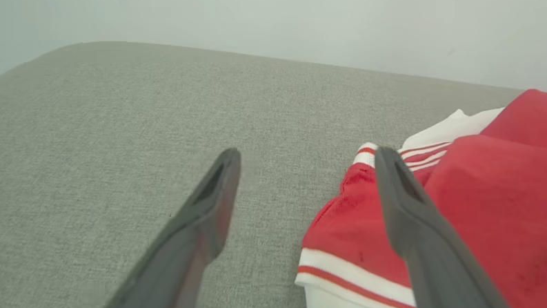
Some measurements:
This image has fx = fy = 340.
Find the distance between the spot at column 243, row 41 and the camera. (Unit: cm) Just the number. 61.0
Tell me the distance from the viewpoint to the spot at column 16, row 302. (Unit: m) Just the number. 0.174
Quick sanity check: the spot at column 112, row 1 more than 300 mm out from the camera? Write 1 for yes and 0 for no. 1
